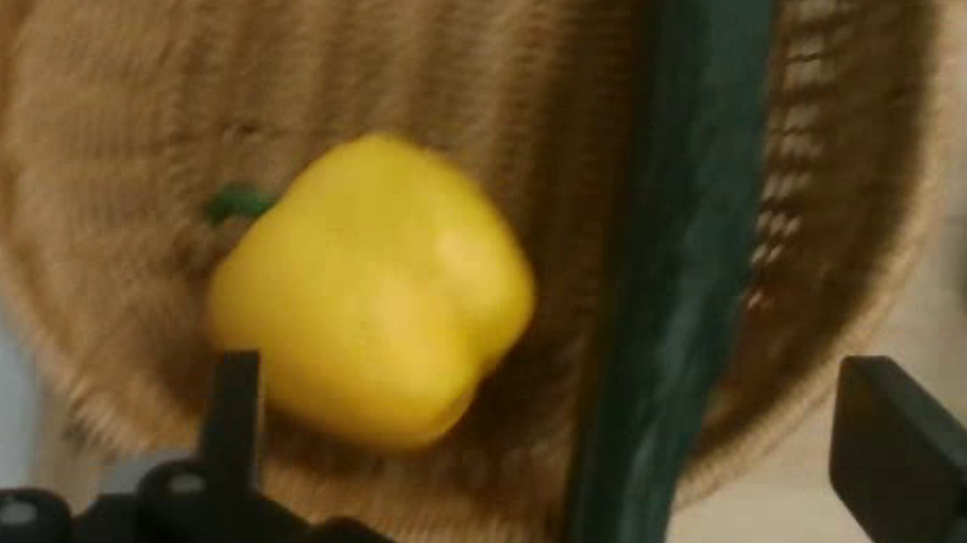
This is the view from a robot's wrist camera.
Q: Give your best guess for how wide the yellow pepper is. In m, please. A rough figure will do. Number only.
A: 0.07
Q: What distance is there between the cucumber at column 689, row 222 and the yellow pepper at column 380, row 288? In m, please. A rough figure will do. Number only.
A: 0.08
